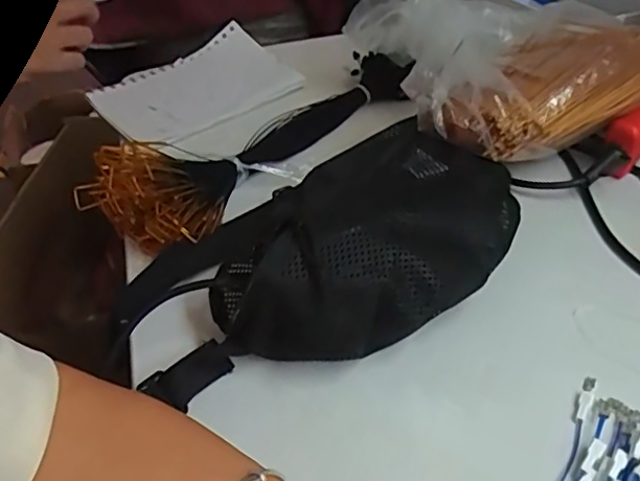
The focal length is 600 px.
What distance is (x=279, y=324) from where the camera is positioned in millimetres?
357

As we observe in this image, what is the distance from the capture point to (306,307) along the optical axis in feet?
1.133

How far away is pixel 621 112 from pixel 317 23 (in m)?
0.651

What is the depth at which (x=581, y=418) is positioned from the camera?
34.7 centimetres

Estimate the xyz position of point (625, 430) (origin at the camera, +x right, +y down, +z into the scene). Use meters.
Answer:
(0.173, 0.107, 0.338)

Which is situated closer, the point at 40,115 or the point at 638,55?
the point at 638,55

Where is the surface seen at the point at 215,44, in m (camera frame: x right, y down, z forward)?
(-0.127, -0.240, 0.730)

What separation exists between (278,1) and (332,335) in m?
0.830

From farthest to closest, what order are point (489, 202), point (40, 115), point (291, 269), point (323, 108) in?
point (40, 115) > point (323, 108) > point (489, 202) > point (291, 269)

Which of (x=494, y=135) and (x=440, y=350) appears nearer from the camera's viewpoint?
(x=440, y=350)

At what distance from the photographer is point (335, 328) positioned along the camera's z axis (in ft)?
1.131

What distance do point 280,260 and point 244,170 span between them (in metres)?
0.195

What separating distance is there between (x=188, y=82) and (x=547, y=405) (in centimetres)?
52.7

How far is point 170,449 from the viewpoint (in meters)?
0.279

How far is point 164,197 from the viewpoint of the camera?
446 millimetres

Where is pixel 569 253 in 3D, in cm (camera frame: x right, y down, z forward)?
(19.2, 1.0, 45.9)

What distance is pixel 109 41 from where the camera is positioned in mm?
1044

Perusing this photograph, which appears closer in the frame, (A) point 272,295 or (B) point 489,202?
(A) point 272,295

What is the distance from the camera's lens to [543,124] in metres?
0.465

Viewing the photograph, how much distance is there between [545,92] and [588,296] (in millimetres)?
162

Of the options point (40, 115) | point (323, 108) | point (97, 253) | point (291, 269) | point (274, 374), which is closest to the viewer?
point (291, 269)

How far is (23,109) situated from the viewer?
1510mm

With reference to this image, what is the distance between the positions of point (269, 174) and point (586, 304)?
0.894ft
